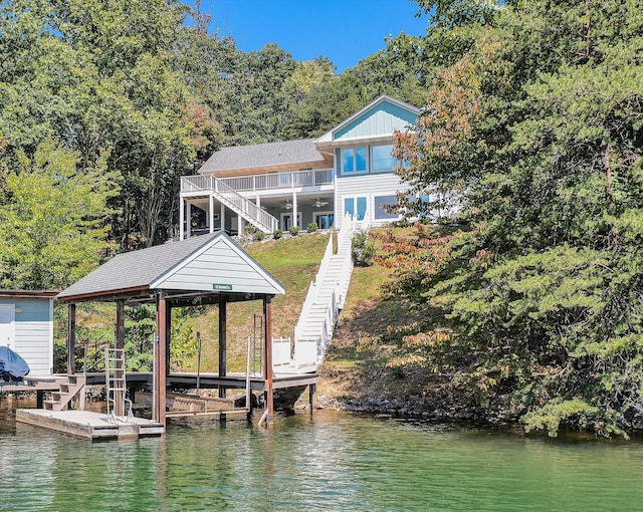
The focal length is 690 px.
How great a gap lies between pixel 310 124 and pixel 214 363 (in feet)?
114

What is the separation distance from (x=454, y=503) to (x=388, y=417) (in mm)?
8991

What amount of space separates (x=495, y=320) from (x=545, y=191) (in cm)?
302

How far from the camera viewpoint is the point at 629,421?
50.5 feet

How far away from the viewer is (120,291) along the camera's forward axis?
54.6 feet

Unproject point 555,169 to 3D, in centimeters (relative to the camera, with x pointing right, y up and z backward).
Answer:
(483, 180, -1419)

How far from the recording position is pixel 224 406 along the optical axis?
1844 centimetres

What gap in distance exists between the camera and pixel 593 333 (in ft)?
43.2

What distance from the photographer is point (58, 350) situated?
25.5 m

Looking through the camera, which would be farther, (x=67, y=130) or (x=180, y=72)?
(x=180, y=72)

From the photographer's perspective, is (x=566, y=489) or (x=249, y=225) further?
(x=249, y=225)

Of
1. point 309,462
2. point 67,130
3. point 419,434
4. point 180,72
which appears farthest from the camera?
point 180,72

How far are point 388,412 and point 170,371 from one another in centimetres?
888

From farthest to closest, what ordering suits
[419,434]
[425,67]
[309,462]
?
[425,67] → [419,434] → [309,462]

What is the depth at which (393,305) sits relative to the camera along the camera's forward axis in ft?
88.9

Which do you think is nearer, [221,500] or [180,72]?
[221,500]

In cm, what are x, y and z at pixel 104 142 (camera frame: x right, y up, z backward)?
(-1271, 669, -4028)

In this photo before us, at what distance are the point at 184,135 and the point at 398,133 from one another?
26214 mm

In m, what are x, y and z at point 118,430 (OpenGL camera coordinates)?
(-4.48, -3.84, -15.12)

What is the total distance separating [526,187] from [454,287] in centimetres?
291

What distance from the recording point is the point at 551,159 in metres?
13.9

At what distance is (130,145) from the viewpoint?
4159 centimetres

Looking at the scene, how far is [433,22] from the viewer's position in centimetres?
2822
